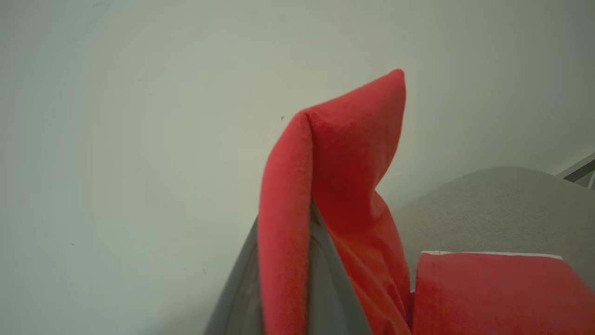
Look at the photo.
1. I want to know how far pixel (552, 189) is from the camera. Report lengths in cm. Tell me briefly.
25.2 cm from the camera.
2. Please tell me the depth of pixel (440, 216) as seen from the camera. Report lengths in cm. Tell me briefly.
I'd estimate 30.3 cm.
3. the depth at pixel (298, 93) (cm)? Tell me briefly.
Pixel (298, 93) sits about 38.1 cm away.
